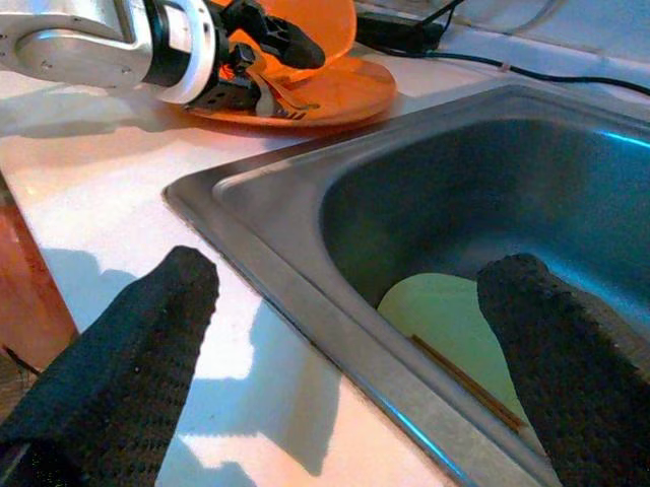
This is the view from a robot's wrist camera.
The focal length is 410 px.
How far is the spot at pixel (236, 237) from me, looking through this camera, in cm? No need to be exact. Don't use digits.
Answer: twenty centimetres
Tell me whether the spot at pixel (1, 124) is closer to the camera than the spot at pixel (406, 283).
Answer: yep
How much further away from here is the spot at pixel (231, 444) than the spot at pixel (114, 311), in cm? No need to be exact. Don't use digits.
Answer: five centimetres
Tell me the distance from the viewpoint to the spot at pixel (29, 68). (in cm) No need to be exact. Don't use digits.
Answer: twenty-two centimetres
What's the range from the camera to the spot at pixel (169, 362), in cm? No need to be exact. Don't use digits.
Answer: seven centimetres
